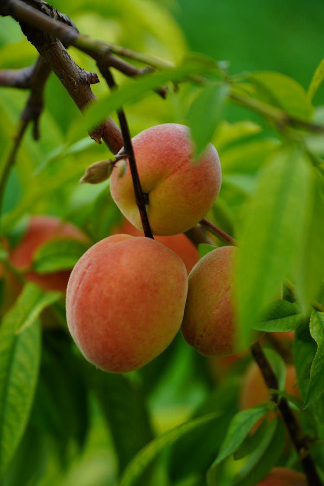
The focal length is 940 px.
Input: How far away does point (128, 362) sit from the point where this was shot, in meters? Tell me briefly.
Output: Roughly 0.483m from the viewpoint.
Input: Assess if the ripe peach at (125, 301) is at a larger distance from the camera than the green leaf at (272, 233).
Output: Yes
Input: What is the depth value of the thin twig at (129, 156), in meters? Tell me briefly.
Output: The camera is 0.464m from the thin twig at (129, 156).
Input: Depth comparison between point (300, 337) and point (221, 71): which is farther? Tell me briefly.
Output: Point (300, 337) sits farther back.
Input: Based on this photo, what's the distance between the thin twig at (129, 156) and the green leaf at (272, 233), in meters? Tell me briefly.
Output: Straight line: 0.108m.
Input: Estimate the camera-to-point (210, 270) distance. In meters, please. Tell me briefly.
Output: Roughly 0.500m.
